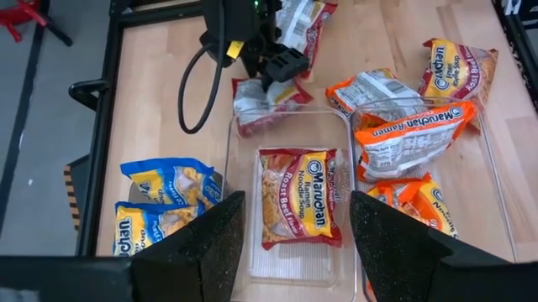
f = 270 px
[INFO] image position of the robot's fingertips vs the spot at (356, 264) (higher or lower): Higher.
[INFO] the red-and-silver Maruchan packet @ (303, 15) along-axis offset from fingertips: 42.7 centimetres.
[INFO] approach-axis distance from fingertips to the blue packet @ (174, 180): 21.5 centimetres.
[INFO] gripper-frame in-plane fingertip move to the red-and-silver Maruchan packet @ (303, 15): 4.4 centimetres right, then 12.1 centimetres up.
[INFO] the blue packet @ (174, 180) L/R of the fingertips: Left.
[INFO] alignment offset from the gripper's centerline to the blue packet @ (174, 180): 13.4 centimetres left, then 9.4 centimetres down.
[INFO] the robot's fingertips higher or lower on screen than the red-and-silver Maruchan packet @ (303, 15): Lower.
